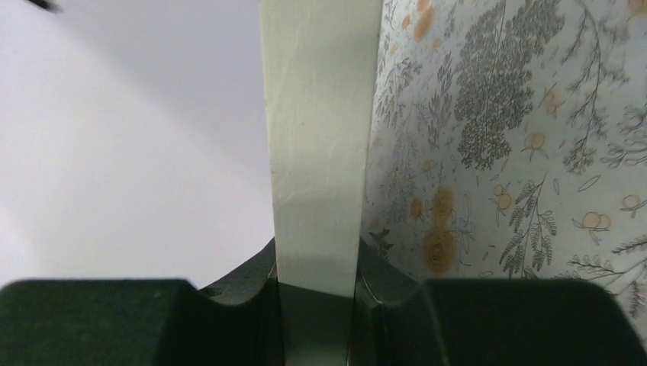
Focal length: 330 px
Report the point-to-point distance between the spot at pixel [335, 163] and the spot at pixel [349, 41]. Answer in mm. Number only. 26
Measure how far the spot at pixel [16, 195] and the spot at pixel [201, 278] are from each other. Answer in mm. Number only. 353
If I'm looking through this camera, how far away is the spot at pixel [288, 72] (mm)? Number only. 67
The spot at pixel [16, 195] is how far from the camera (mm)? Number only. 572
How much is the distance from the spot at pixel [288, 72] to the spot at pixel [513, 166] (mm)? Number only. 227
